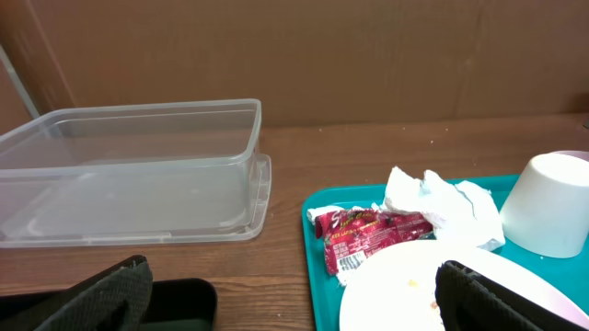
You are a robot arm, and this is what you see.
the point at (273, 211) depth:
38.4 centimeters
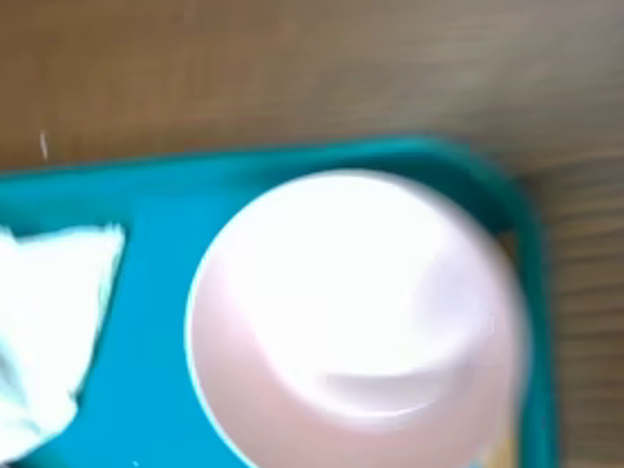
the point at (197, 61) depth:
30.4 centimeters
